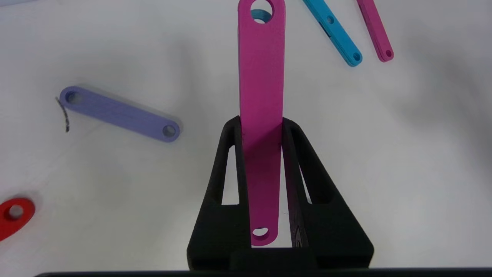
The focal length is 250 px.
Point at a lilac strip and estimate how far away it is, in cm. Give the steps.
Pixel: (119, 114)
Edge pixels: (116, 124), (123, 103)
Apparent size = √((123 - 116)² + (124 - 103)²) = 22 px
Physical size ≈ 1.7 cm
Depth = focal length × physical size / apparent size = 250 × 1.7 / 22 = 19.3 cm
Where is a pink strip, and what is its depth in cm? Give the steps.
Pixel: (261, 77)
Edge pixels: (241, 123), (282, 123)
Apparent size = 282 - 241 = 41 px
Physical size ≈ 2.0 cm
Depth = focal length × physical size / apparent size = 250 × 2.0 / 41 = 12.2 cm
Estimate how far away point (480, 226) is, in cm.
32.1
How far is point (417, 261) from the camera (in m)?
0.28
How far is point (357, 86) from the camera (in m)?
0.28
